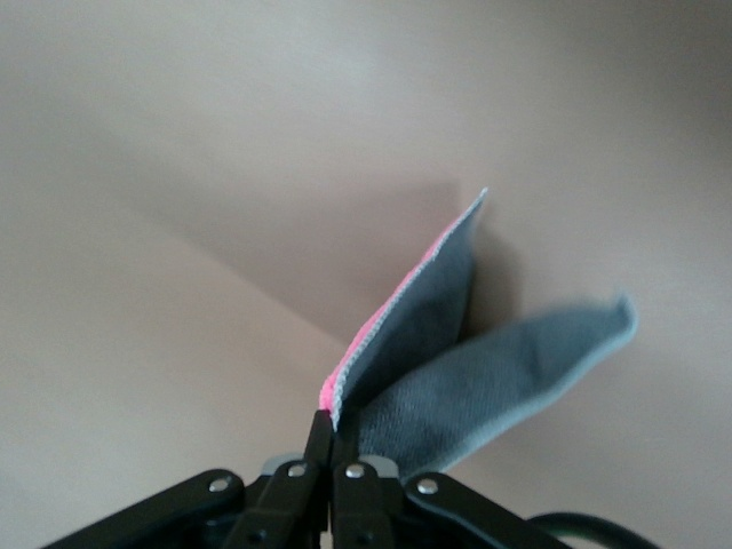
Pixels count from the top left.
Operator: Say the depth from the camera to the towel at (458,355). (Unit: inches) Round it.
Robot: Somewhere near 9 inches.
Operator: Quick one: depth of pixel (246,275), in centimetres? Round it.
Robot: About 37 centimetres from the camera.
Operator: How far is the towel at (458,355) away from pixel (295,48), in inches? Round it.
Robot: Around 10 inches.
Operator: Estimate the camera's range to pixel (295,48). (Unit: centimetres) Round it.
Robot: About 33 centimetres.
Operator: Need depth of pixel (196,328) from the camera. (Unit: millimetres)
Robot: Approximately 382 millimetres.
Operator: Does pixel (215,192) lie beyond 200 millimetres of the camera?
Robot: Yes.
